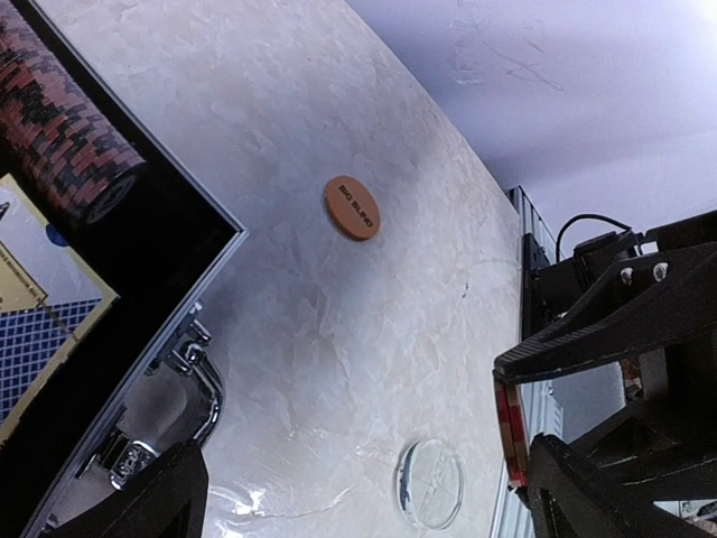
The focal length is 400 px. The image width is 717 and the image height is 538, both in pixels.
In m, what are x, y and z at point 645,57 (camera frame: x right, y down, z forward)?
(0.402, -0.298, 0.398)

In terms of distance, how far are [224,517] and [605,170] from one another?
0.67 metres

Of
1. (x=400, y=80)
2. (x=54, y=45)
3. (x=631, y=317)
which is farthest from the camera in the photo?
(x=400, y=80)

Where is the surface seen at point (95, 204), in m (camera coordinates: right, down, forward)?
(-0.093, -0.023, 0.117)

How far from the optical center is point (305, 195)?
0.803 feet

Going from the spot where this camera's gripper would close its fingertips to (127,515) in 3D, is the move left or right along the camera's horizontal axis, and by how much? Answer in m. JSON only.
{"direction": "left", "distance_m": 0.047}

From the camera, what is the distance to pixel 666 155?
483 mm

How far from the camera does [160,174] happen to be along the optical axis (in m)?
0.14

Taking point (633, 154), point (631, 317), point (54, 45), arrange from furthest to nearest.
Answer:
point (633, 154)
point (54, 45)
point (631, 317)

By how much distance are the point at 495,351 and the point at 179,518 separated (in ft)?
1.05

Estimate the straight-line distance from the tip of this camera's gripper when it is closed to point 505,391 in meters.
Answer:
0.04

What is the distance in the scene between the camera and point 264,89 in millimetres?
254

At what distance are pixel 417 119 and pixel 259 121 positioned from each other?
23.2 cm

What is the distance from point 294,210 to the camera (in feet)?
0.76

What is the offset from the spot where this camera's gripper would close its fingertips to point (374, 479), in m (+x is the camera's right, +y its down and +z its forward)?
(0.007, 0.066, 0.106)

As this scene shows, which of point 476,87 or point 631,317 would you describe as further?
point 476,87

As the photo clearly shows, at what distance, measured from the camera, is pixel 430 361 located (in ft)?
0.90

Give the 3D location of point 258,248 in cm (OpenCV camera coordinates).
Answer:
(-5.4, -1.1, 20.4)

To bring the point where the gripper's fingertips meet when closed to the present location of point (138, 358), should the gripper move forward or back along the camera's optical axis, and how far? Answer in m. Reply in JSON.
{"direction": "forward", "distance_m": 0.018}

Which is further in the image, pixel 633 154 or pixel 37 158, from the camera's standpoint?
pixel 633 154

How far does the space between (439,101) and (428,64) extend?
0.200 feet

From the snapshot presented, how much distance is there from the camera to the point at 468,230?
39.8 centimetres

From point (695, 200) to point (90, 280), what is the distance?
792 mm

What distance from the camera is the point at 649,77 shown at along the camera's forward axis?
1.364 ft

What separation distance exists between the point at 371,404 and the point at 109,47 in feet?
0.85

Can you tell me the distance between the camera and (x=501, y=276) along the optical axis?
1.370ft

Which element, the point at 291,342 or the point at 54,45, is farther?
the point at 291,342
